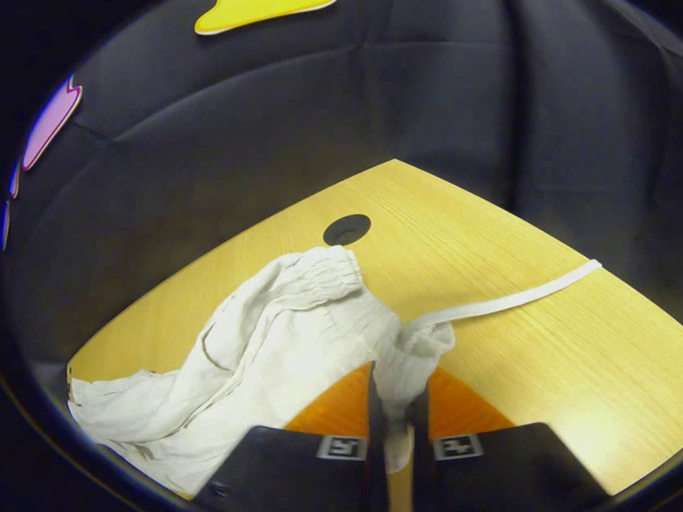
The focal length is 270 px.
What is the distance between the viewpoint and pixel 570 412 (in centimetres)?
8.1

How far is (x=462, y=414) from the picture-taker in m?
0.078

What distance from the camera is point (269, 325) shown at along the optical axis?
202 millimetres

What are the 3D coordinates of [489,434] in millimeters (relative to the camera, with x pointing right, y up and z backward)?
(43, -66, -57)

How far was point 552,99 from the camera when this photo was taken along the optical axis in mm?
232

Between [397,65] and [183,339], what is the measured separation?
46.5cm

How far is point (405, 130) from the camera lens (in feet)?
1.139

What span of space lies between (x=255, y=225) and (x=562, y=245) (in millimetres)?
369

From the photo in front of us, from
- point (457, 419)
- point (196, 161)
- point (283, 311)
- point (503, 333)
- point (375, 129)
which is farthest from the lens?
point (375, 129)

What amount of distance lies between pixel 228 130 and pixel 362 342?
0.945 feet

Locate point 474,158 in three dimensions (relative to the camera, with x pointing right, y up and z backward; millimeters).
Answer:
(208, 183, -363)

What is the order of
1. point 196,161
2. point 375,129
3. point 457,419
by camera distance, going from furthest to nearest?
1. point 375,129
2. point 196,161
3. point 457,419

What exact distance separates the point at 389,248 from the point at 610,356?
0.686 feet

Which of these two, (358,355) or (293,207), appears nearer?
(358,355)

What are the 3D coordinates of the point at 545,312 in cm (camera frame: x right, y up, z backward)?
(13.5, -4.5, -13.7)

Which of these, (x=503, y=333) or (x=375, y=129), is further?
(x=375, y=129)

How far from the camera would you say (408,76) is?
27.5 centimetres

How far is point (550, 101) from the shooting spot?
0.238 m

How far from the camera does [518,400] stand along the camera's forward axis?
0.345 feet

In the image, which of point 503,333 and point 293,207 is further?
point 293,207

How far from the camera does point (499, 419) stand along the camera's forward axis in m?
0.068

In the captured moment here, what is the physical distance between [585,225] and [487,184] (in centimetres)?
19.9
